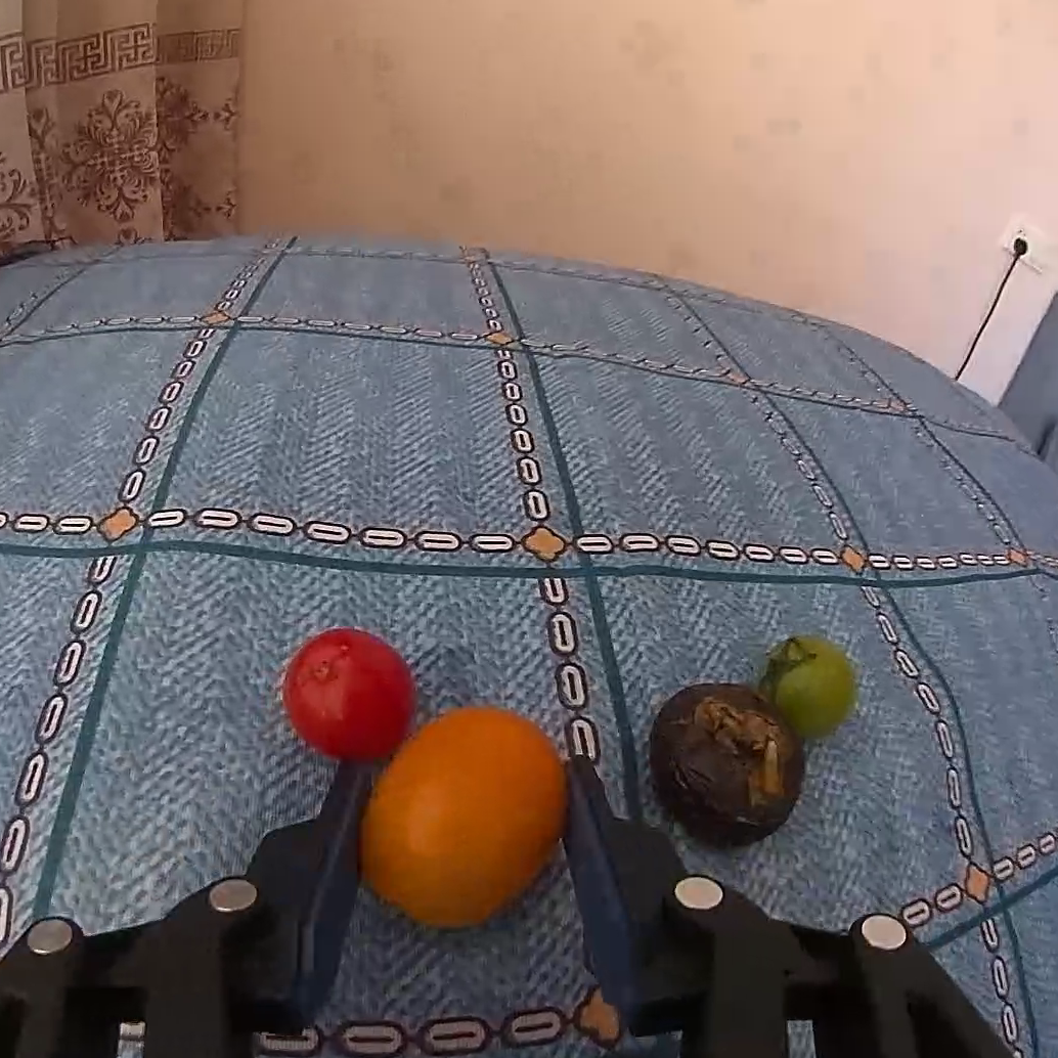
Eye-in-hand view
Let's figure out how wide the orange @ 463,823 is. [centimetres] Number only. 3.3
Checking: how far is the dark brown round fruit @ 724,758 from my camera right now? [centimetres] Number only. 12.5
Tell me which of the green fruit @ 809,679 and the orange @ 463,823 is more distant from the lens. green fruit
